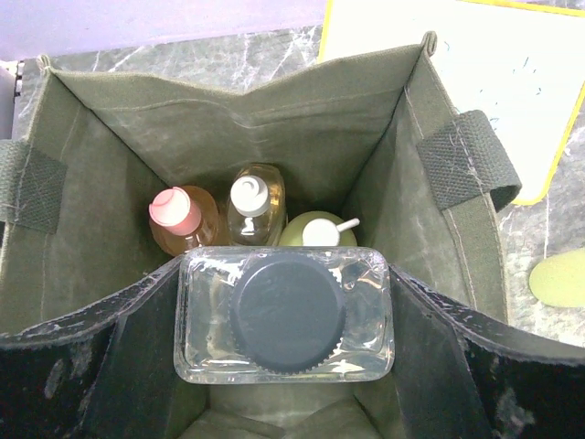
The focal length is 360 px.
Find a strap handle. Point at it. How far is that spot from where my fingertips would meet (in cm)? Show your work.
Where the fingertips would meet: at (294, 267), depth ≈ 14.9 cm
Strap handle: at (31, 176), depth ≈ 17.0 cm
Ahead = object depth - fingertip depth = 17.0 - 14.9 = 2.1 cm
Right of the fingertips ≈ -12.6 cm
Down from the fingertips ≈ -4.1 cm
Distance = √(ahead² + right² + down²) = √(2.1² + (-12.6)² + (-4.1)²) = 13.4 cm
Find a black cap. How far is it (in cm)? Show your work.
Pixel: (287, 305)
Edges: (287, 253), (287, 372)
Size in the image = 372 - 253 = 119 px
Physical size ≈ 3.4 cm
Depth = focal length × physical size / size in the image = 360 × 3.4 / 119 = 10.3 cm
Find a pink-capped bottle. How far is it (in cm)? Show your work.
Pixel: (186, 219)
Edges: (150, 227), (218, 210)
Size in the image = √((218 - 150)² + (227 - 210)²) = 70 px
Physical size ≈ 5.6 cm
Depth = focal length × physical size / size in the image = 360 × 5.6 / 70 = 28.8 cm
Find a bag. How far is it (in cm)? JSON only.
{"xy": [368, 142], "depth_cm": 26.8}
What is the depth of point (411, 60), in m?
0.185
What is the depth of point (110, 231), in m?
0.242
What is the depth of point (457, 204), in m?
0.176
